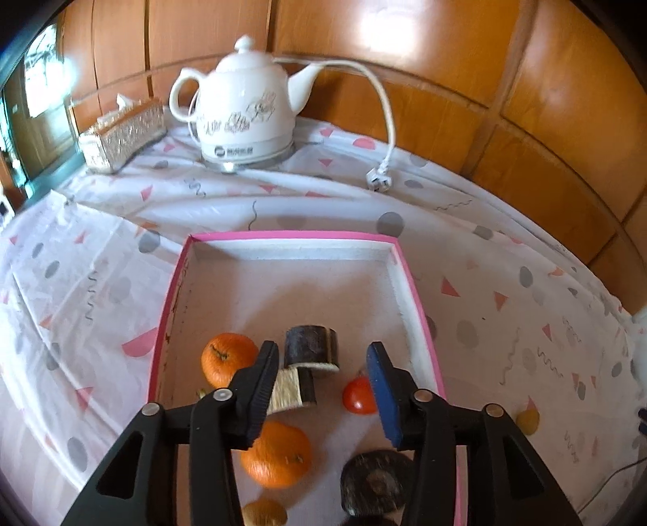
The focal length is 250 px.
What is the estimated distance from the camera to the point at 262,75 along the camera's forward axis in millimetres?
228

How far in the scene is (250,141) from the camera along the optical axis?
28.3 centimetres

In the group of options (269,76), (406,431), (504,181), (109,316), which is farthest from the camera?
(504,181)

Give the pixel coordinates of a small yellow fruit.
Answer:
(527, 420)

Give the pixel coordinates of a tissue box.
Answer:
(121, 138)

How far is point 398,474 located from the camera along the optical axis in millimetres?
107

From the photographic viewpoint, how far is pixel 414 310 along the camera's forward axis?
0.596 feet

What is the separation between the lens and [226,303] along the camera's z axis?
191 millimetres

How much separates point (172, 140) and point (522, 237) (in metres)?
0.663

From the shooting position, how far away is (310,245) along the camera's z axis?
21.7 centimetres

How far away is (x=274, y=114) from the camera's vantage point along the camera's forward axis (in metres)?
0.268

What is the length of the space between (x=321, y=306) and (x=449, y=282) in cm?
14.4

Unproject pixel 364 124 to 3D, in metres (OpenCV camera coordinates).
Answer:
(0.073, -0.264, 0.353)

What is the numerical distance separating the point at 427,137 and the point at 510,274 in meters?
0.249

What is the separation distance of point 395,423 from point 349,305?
14.0cm

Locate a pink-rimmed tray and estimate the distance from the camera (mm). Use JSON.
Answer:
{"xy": [290, 235], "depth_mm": 211}

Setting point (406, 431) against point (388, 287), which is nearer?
point (406, 431)

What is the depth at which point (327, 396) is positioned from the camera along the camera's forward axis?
159mm

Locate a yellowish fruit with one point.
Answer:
(262, 512)

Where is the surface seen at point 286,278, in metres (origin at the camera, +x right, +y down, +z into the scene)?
(-0.030, -0.003, 0.212)

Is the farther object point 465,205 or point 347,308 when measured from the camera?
point 465,205

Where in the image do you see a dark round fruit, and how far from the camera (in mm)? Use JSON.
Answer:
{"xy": [376, 486], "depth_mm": 104}

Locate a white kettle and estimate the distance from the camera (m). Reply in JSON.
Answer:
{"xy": [246, 117], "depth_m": 0.252}
